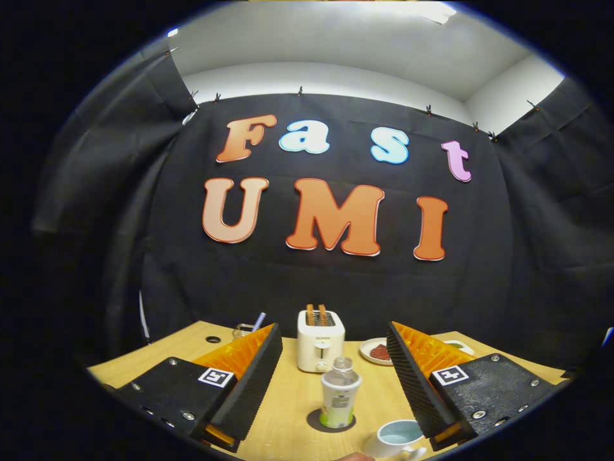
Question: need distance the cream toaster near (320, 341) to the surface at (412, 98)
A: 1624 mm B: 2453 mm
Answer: B

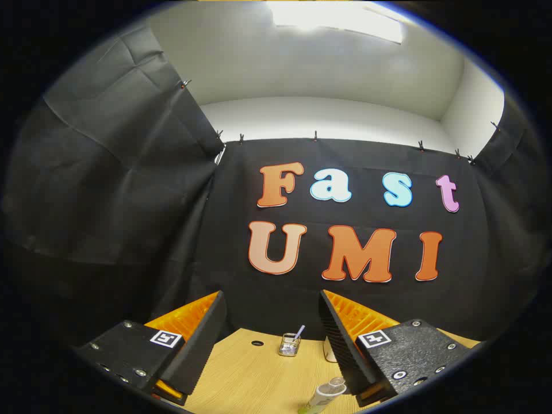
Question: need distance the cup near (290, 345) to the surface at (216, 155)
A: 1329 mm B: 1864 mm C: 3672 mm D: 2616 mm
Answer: A

